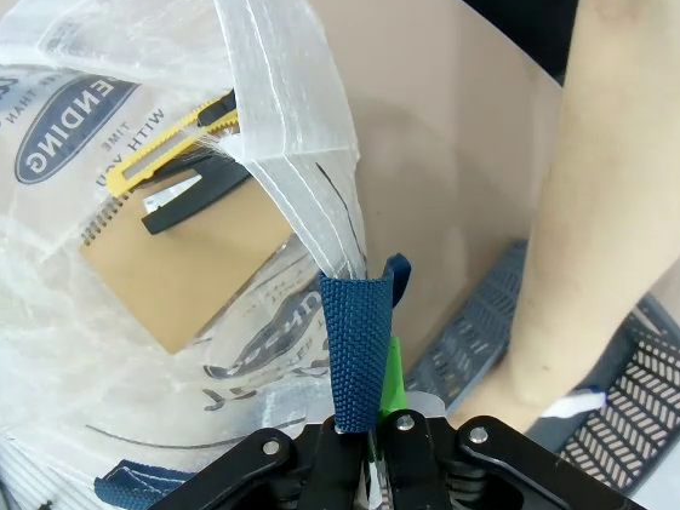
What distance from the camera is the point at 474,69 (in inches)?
14.21

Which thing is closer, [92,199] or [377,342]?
[377,342]

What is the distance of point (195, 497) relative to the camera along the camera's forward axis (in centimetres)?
8.4

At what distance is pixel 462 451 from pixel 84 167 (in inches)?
14.97

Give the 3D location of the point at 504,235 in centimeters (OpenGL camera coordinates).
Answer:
(15.1, 1.8, -38.5)

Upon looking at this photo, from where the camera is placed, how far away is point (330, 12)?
1.154 ft

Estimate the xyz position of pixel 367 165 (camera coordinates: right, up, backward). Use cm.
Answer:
(2.4, 7.7, -37.3)

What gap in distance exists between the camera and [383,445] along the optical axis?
0.333 feet

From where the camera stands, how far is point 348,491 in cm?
8.4

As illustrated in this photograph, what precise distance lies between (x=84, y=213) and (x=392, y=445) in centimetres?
36.1

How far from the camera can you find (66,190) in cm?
34.5

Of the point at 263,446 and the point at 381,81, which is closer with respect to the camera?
the point at 263,446

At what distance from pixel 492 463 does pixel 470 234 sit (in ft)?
1.022

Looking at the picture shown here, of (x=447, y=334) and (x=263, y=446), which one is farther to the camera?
(x=447, y=334)

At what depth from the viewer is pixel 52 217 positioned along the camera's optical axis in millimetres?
347

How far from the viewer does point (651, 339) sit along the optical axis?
38.4cm

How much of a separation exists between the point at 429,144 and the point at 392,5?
0.440ft

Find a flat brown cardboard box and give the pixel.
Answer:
[184,261]
